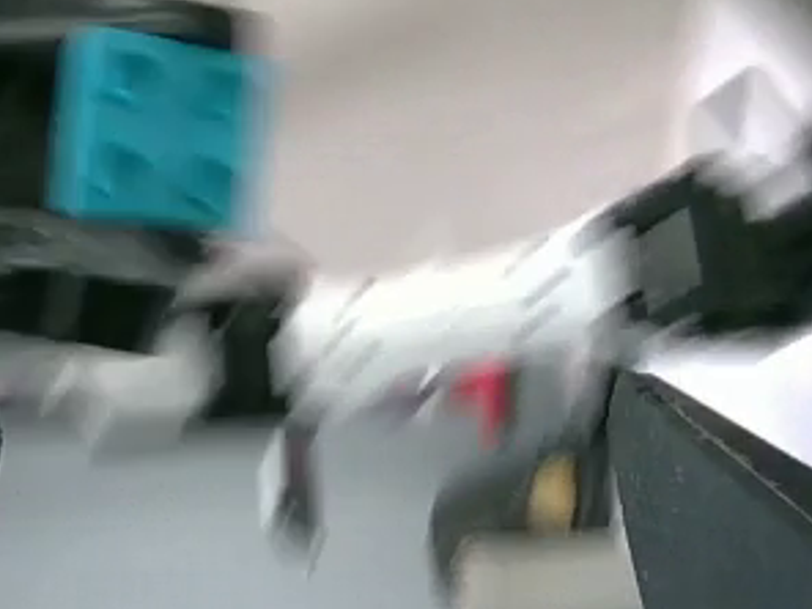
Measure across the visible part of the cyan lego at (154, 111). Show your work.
True size ~ 3.1 cm
Opposite edges: (142, 222), (163, 36)
Size in pixels = sqrt((163 - 142)**2 + (222 - 36)**2) = 187 px
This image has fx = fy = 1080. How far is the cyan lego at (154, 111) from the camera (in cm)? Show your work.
Depth = focal length * true size / size in pixels = 1080 * 3.1 / 187 = 17.9 cm
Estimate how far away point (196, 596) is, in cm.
293.1
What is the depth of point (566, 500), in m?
2.67
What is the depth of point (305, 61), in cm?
78.4
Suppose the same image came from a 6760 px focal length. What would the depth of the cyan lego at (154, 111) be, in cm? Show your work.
Depth = focal length * true size / size in pixels = 6760 * 3.1 / 187 = 112.1 cm
